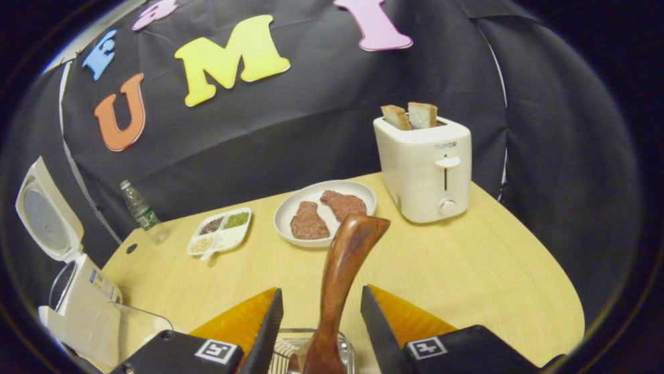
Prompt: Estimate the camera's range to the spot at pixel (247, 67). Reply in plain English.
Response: Seen from the camera, the spot at pixel (247, 67) lies at a depth of 52 cm.

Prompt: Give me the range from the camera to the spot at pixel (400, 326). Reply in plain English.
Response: By my estimate, the spot at pixel (400, 326) is 8 cm from the camera.

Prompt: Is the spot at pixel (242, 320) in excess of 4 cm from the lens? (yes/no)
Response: yes

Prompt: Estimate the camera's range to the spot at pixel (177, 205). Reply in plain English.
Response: From the lens, the spot at pixel (177, 205) is about 69 cm away.

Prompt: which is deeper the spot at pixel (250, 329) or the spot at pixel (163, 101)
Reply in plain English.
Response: Between the spot at pixel (250, 329) and the spot at pixel (163, 101), the greater distance from the camera belongs to the spot at pixel (163, 101).

